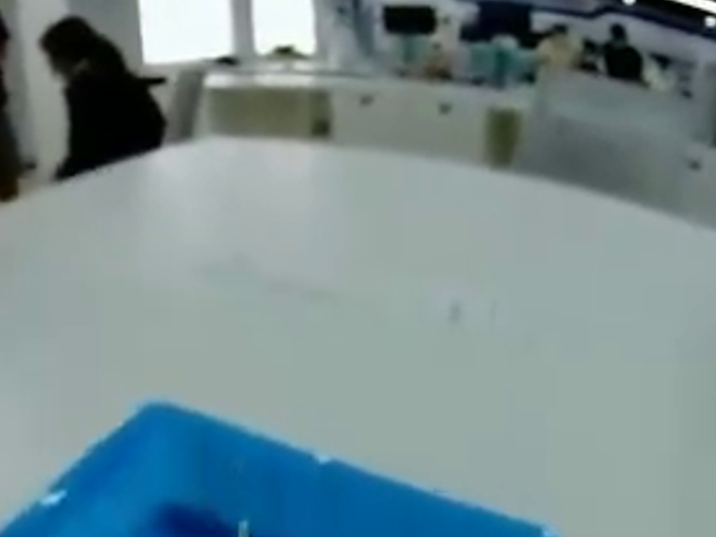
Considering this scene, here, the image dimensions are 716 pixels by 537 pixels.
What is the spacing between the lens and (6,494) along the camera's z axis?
0.212 m

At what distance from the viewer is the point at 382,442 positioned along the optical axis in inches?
11.00

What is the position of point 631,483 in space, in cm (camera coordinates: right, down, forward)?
(15.6, 10.7, 25.9)

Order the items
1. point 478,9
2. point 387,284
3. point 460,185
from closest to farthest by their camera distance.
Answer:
point 387,284
point 460,185
point 478,9

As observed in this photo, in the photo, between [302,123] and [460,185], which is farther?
[302,123]

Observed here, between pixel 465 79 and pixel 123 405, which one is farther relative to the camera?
pixel 465 79

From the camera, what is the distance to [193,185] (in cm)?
75.1

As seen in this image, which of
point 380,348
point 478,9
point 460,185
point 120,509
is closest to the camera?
point 120,509

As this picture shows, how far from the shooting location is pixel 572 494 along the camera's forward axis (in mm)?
251

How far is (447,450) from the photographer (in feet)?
0.907

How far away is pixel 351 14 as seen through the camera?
572.0cm

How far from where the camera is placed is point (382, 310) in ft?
1.373

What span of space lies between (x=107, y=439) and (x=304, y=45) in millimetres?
6321

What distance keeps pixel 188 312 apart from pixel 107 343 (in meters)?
0.069

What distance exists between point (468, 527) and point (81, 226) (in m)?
0.570

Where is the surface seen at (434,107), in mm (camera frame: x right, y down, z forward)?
(381, -759, 2511)

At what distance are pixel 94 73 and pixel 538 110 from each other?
134.2 centimetres

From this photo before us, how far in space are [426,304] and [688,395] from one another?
8.58 inches

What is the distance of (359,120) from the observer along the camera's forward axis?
269.3cm

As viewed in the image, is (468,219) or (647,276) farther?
(468,219)

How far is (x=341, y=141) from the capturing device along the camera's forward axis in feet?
9.131

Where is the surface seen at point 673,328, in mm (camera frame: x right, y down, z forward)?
(288, 39, 437)

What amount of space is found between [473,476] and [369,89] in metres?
2.563
